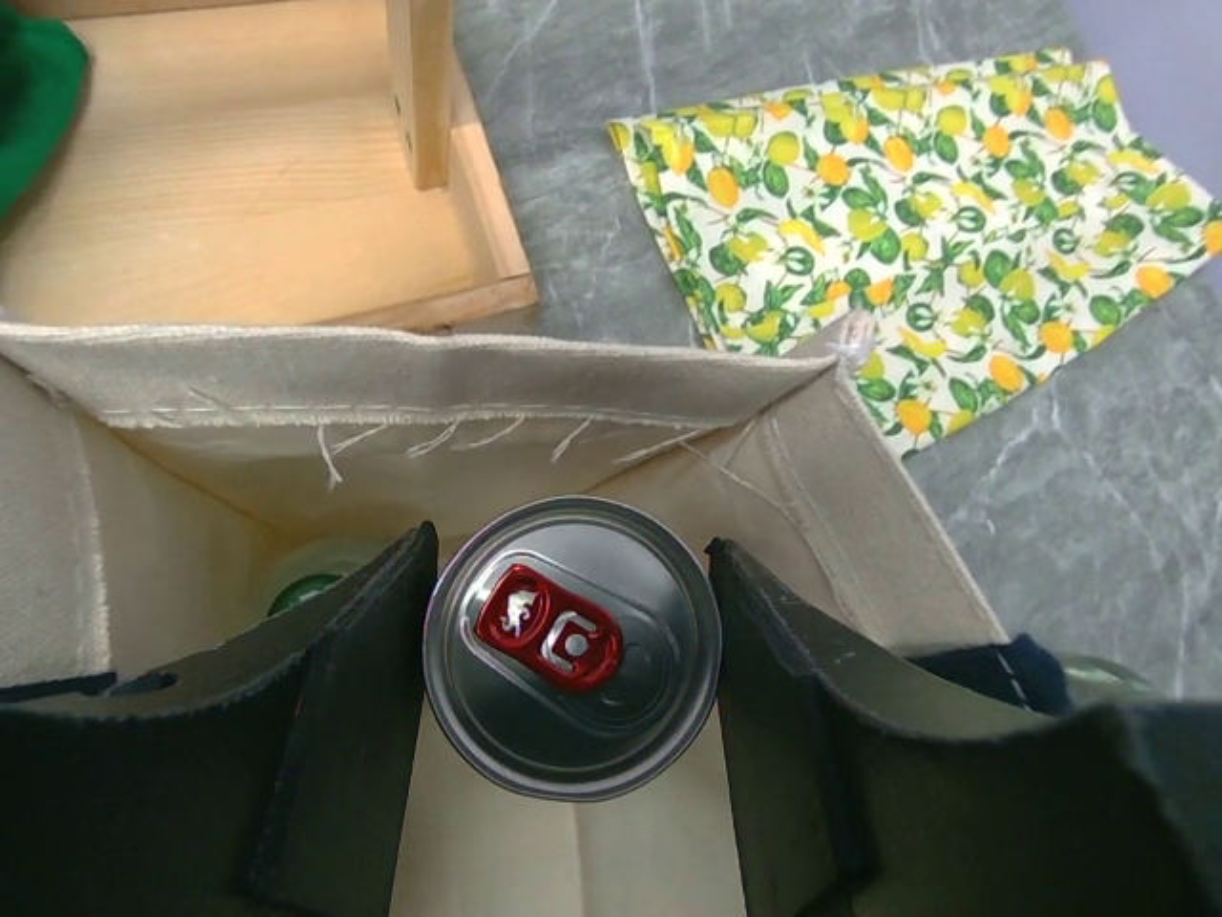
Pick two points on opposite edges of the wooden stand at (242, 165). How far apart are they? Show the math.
Actual size ≈ 20.9 cm
Endpoints: (54, 165), (493, 165)
Size in pixels = 493 - 54 = 439 px
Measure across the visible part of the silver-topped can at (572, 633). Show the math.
Actual size ≈ 5.0 cm
Endpoints: (572, 497), (572, 799)
Size in pixels = 799 - 497 = 302 px
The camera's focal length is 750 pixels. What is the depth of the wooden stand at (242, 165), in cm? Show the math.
Depth = focal length * actual size / size in pixels = 750 * 20.9 / 439 = 35.7 cm
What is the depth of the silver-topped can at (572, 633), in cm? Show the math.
Depth = focal length * actual size / size in pixels = 750 * 5.0 / 302 = 12.4 cm
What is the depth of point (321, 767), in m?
0.085
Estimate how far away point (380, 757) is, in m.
0.107
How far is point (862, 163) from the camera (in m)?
0.465
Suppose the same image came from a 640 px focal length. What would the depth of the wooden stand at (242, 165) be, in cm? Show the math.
Depth = focal length * actual size / size in pixels = 640 * 20.9 / 439 = 30.5 cm
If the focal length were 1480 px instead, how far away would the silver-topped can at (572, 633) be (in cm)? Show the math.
Depth = focal length * actual size / size in pixels = 1480 * 5.0 / 302 = 24.5 cm
